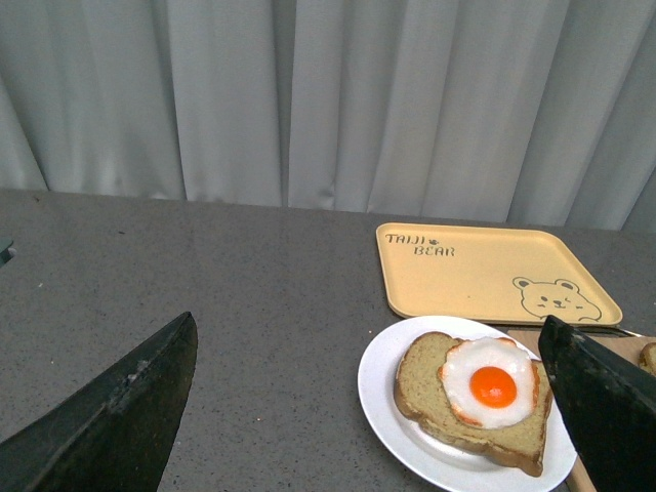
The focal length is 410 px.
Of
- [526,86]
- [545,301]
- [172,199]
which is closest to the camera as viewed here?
[545,301]

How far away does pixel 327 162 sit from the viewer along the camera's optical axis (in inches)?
27.16

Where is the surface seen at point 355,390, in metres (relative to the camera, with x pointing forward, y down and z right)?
(0.421, 0.142, 0.028)

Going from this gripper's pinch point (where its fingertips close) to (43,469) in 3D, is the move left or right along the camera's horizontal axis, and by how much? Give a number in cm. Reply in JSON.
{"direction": "left", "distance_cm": 4.9}

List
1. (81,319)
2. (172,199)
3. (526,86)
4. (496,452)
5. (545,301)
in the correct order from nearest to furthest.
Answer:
(496,452) → (81,319) → (545,301) → (526,86) → (172,199)

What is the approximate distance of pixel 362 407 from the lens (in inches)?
15.85

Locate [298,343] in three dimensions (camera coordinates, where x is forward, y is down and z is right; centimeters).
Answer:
(47.0, 10.5, -3.3)

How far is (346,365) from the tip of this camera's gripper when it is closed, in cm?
36.2

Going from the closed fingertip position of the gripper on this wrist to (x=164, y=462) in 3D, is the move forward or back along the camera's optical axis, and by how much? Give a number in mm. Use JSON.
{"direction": "back", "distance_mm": 18}

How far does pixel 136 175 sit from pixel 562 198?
2.493 ft

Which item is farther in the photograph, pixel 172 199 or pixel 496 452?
pixel 172 199

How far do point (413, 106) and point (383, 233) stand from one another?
205 mm

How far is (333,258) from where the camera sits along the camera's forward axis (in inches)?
24.44

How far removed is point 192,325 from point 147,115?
26.54 inches

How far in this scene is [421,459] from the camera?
0.338 metres

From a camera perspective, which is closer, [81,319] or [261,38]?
[81,319]

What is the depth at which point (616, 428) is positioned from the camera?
0.075m

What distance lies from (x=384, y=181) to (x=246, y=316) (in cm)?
34.5

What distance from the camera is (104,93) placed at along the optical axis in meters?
0.630

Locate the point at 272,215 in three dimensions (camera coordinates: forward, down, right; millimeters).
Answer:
(721, -64, -97)

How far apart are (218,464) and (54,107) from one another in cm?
64.4

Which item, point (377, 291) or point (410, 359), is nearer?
point (410, 359)

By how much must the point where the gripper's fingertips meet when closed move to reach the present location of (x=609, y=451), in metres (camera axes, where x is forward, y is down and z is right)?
(-0.025, 0.019, 0.043)

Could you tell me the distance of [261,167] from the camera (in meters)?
0.703

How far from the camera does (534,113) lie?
0.639 meters

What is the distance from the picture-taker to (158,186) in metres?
0.749

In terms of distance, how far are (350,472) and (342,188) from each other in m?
0.481
